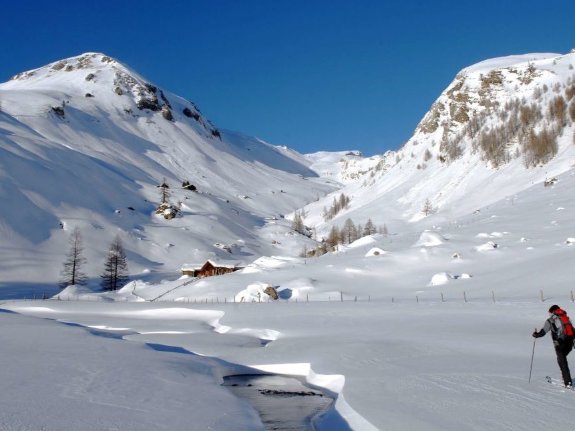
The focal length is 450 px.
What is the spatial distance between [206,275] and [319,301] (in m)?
37.0

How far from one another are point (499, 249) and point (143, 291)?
159 ft

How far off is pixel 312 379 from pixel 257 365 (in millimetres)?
3271

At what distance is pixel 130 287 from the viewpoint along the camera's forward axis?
68683 millimetres

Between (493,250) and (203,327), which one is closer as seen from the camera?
(203,327)

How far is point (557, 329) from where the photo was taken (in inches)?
443

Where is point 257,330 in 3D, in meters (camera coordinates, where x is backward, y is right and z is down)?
(-29.65, -1.96, 7.55)

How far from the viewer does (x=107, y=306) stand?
160 feet

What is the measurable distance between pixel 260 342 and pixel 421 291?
2221 cm

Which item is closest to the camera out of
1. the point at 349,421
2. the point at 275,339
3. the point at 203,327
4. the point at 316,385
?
the point at 349,421

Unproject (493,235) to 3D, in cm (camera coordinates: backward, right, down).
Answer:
(-5645, 2593, 249)

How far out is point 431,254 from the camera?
2122 inches

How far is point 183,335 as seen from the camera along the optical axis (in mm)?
27336

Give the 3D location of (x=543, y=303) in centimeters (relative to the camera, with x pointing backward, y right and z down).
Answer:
(-2749, 1570, 538)

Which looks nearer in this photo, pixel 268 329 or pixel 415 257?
pixel 268 329

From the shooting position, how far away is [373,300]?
40.5 meters

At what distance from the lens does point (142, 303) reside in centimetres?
5023

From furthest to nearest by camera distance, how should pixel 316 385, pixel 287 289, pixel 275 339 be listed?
pixel 287 289 > pixel 275 339 > pixel 316 385

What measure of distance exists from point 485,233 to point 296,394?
1936 inches

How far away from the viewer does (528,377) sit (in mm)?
12438

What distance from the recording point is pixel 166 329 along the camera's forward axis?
104 feet

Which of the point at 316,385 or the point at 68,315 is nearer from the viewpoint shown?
the point at 316,385

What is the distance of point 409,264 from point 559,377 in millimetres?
41807
